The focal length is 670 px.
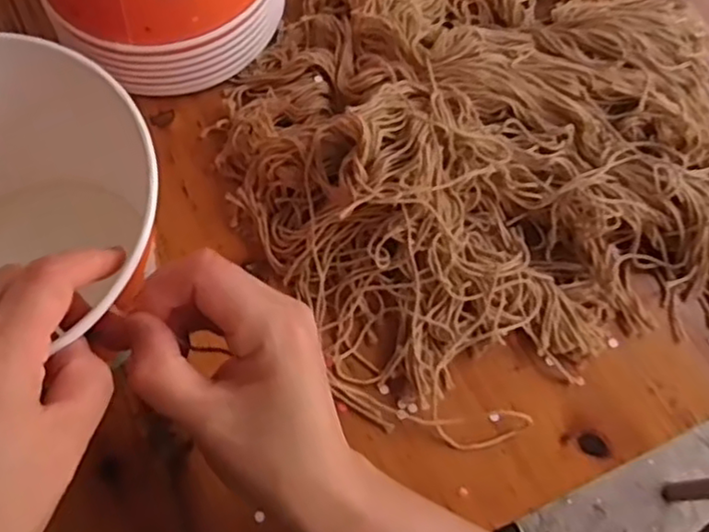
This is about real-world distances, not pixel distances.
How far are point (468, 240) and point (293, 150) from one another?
0.113 meters

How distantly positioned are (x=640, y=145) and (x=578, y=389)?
149 mm

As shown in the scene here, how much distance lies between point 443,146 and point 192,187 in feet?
0.511

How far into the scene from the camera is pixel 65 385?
22.6 cm

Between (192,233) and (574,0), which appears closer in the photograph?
(192,233)

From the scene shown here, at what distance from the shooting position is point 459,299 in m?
0.389

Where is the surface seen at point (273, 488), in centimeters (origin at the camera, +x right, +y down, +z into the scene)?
(-3.4, 8.6, 26.7)

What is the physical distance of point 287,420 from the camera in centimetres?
26.4

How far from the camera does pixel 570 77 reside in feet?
1.365

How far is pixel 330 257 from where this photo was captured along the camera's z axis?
1.300 feet

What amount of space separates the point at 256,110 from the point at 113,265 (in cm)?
19.3

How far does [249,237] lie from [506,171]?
6.06 inches

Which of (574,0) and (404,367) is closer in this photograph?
(404,367)

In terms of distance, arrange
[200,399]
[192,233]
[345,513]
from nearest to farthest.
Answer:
[200,399], [345,513], [192,233]

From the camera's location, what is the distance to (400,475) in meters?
0.377

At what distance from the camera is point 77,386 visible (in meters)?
0.228

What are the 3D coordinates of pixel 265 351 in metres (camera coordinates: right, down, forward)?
(-0.036, 0.032, 0.256)

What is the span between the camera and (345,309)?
1.299 ft

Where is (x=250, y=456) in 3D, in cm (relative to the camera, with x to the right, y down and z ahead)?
(-4.2, 7.3, 26.1)

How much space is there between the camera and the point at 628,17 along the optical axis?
44.1 cm

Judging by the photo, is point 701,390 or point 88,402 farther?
point 701,390

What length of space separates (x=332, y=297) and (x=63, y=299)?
0.634 ft

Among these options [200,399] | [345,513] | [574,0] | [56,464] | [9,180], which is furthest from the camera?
[574,0]
